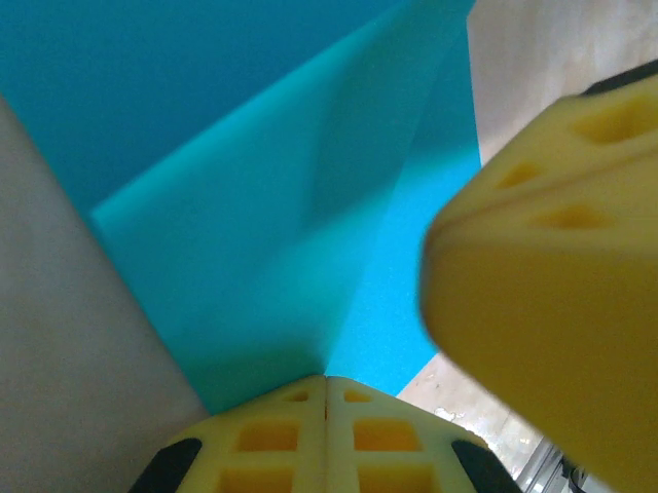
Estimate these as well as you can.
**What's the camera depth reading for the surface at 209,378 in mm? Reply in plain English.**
About 73 millimeters.

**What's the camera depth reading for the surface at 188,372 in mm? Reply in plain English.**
About 70 millimeters.

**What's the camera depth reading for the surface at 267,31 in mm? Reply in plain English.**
About 64 millimeters.

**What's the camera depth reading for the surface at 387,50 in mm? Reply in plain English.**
About 82 millimeters.

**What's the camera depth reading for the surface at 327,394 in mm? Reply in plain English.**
About 81 millimeters.

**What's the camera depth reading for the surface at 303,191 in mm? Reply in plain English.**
About 76 millimeters.

